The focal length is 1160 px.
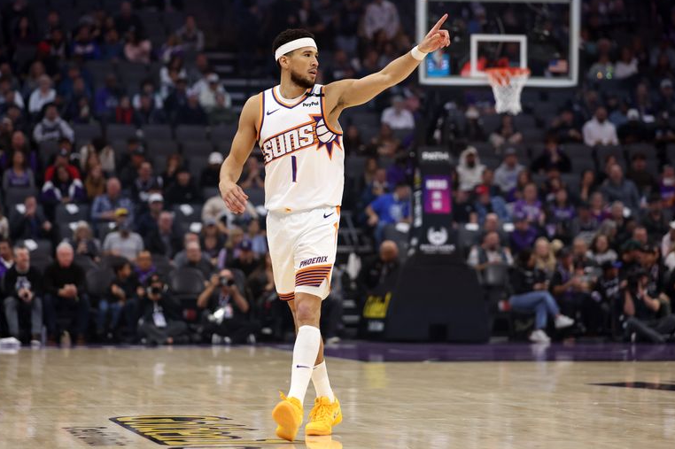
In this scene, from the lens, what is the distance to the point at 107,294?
666 inches

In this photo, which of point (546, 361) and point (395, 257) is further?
point (395, 257)

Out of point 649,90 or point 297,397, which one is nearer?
point 297,397

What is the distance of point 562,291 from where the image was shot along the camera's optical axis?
702 inches

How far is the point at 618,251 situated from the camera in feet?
61.7

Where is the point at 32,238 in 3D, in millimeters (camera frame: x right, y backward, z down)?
(-4675, -17772, 217)

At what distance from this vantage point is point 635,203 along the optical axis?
20.6 m

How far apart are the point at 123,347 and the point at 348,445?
9.96m

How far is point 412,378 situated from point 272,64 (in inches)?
574

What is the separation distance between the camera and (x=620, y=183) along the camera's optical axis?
20.5 meters

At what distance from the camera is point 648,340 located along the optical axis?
17.1 metres

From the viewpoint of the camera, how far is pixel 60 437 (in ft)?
21.0

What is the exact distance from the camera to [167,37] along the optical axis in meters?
23.5

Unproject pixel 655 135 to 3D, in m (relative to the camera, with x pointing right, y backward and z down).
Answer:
(6.24, -22.66, -1.73)

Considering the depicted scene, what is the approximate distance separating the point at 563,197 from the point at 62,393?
12526mm

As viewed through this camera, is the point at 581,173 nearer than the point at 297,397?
No

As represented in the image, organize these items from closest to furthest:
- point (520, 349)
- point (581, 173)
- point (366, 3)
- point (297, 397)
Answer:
point (297, 397)
point (520, 349)
point (581, 173)
point (366, 3)

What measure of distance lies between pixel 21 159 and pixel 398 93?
7.94 metres

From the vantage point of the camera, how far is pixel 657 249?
18133 millimetres

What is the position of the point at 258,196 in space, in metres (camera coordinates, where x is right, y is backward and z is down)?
(-1.30, -18.99, -0.46)

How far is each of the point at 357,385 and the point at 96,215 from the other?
31.7ft

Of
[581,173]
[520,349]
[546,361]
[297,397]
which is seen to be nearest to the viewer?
[297,397]

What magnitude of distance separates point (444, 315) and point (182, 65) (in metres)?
8.22
